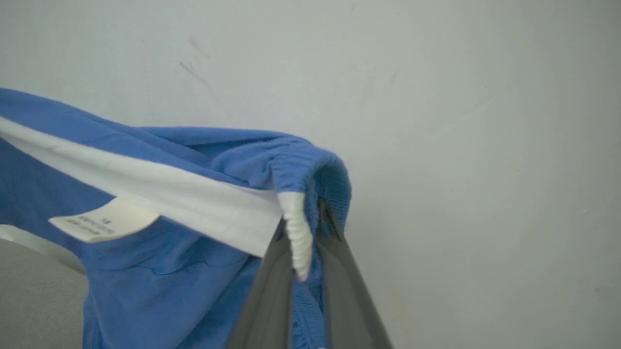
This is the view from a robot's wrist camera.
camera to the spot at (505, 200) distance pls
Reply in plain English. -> The spot at (505, 200) lies at roughly 20.1 cm from the camera.
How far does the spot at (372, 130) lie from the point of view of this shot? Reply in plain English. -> The camera's distance to the spot at (372, 130) comes out to 21.2 cm.
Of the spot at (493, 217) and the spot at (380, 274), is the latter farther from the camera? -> Yes.
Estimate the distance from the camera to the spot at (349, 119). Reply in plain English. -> Seen from the camera, the spot at (349, 119) lies at a depth of 21.5 cm.
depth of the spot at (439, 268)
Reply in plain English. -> The distance between the lens and the spot at (439, 268) is 24.4 cm.
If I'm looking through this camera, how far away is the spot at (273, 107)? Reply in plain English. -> Measured from the camera, the spot at (273, 107) is 23.0 cm away.
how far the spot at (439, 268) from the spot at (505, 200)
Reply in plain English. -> The distance of the spot at (439, 268) from the spot at (505, 200) is about 9.4 cm.
